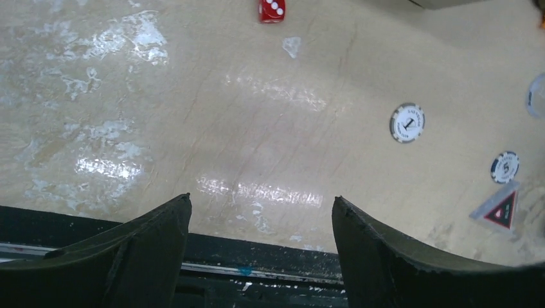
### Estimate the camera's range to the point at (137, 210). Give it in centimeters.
About 22.8 centimeters

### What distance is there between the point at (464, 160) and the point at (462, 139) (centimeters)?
About 2.6 centimeters

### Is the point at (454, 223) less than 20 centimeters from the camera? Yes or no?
No

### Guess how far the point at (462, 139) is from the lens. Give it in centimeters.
About 30.1 centimeters

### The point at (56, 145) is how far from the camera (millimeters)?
About 201 millimeters

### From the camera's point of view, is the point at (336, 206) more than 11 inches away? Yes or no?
No

